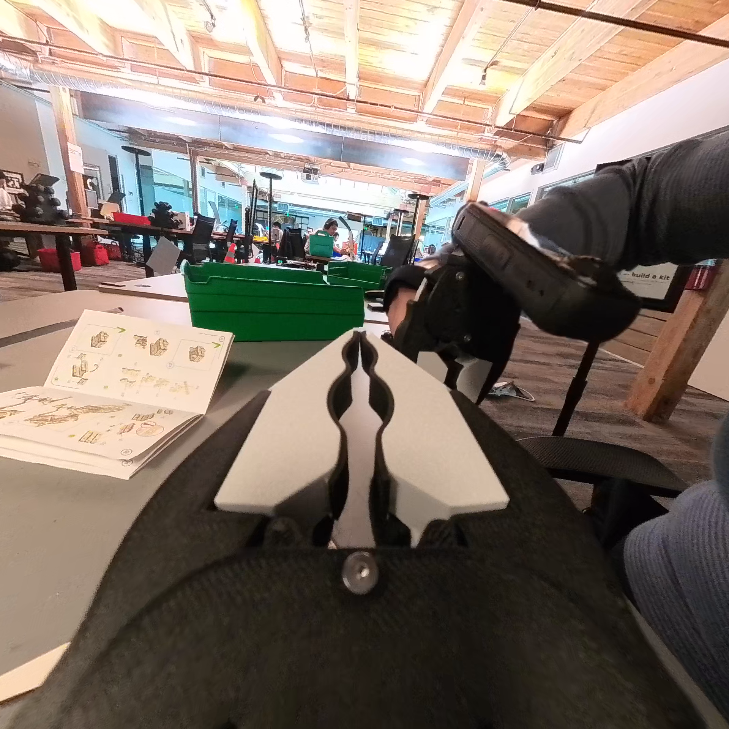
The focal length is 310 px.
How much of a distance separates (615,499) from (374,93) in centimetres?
637.8

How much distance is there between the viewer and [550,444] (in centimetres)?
47.2

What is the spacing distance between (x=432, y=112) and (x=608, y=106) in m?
2.399

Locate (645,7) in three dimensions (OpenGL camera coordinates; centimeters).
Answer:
(242.2, 307.6, -263.5)

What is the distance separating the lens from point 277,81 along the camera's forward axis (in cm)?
463.4

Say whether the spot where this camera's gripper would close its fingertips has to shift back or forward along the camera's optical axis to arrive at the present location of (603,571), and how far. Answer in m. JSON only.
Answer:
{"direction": "back", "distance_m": 0.098}

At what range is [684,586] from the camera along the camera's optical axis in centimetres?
20.7

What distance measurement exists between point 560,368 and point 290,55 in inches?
225.56

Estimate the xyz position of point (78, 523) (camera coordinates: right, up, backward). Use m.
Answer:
(-0.163, -0.091, -0.174)

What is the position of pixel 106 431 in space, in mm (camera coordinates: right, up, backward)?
(-194, -50, -230)

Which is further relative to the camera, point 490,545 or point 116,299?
point 116,299

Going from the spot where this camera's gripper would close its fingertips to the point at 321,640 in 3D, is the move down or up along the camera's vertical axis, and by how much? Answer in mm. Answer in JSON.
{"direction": "down", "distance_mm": 54}

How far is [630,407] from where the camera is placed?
7.515 feet

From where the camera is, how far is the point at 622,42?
130.76 inches

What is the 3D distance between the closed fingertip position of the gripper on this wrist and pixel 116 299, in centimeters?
72.3

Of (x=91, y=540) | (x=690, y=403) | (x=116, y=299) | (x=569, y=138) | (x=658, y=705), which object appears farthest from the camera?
(x=569, y=138)

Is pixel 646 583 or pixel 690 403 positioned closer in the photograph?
pixel 646 583

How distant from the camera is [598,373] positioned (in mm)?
3105

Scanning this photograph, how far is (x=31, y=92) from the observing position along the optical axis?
4.919 m

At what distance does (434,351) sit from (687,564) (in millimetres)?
233

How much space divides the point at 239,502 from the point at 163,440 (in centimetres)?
22.0

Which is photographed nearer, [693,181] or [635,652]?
[635,652]

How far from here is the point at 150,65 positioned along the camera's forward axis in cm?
435.0

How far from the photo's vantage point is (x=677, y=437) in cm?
197.3

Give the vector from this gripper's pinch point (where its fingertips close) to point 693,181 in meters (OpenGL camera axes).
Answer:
(0.278, 0.140, -0.106)

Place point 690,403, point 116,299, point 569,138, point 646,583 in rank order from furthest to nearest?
point 569,138 → point 690,403 → point 116,299 → point 646,583

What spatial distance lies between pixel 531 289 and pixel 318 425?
111mm
